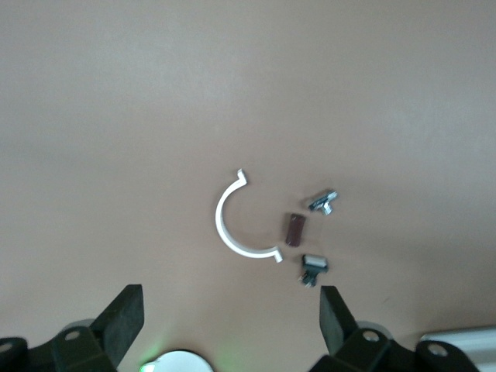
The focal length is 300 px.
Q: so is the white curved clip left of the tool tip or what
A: no
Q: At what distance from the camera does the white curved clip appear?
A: about 60.4 centimeters
